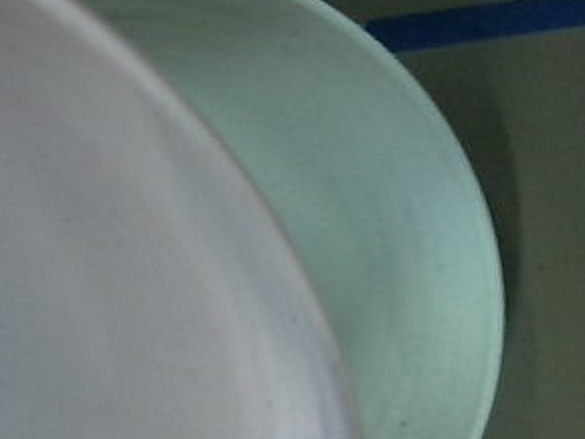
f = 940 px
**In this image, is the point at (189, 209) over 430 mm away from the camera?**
no

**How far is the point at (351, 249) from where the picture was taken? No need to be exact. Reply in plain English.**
The z-distance from the camera to the point at (351, 249) is 263 mm.

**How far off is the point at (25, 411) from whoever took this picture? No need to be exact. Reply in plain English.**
Measured from the camera, the point at (25, 411) is 195 mm away.

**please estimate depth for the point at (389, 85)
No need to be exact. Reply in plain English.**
The depth of the point at (389, 85) is 234 mm.

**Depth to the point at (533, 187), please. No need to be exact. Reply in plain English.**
Measured from the camera, the point at (533, 187) is 267 mm away.

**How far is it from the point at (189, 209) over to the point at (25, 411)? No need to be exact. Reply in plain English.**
The segment joining the point at (189, 209) and the point at (25, 411) has a length of 60 mm.

